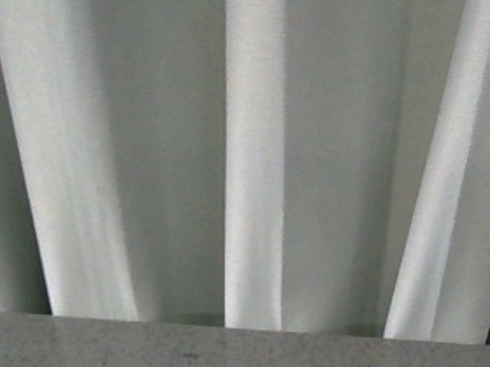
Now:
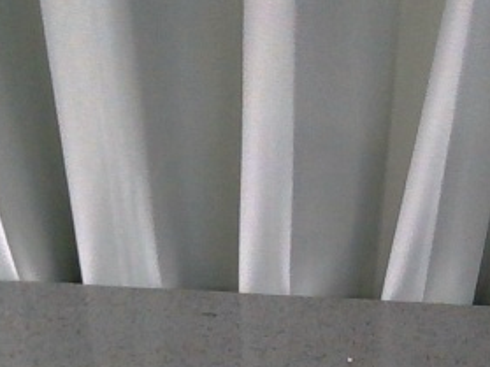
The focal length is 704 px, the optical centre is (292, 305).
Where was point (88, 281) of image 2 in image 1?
[58, 313]
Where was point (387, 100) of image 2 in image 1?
[393, 119]
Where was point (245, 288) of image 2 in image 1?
[231, 323]
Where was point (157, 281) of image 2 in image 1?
[133, 314]
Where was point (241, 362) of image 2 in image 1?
out of view
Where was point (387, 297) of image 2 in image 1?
[390, 335]
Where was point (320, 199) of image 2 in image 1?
[315, 230]
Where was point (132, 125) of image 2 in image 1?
[99, 147]
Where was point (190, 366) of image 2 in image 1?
out of view
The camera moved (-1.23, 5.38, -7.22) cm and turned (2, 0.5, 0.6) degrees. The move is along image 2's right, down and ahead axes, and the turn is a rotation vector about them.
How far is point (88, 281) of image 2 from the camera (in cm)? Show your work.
In image 1: (58, 313)
Lens distortion: small
Corrected for the turn = (58, 313) rotated by (-2, -0.5, -0.6) degrees = (51, 340)
Parallax in y = 340 - 281 = 59 px
Pixels from centre = 340 - 305 = 35 px
Depth = (focal length × move down - pixels from centre × move ahead) / parallax = (704 × 5.38 - 35 × (-7.22)) / 59 = (3787.52 - (-252.7)) / 59 = 4040.22 / 59 = 68.5 cm
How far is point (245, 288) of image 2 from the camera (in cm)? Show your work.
In image 1: (231, 323)
Lens distortion: small
Corrected for the turn = (231, 323) rotated by (-2, -0.5, -0.6) degrees = (225, 348)
Parallax in y = 348 - 288 = 60 px
Pixels from centre = 348 - 305 = 43 px
Depth = (focal length × move down - pixels from centre × move ahead) / parallax = (704 × 5.38 - 43 × (-7.22)) / 60 = (3787.52 - (-310.46)) / 60 = 4097.98 / 60 = 68.3 cm
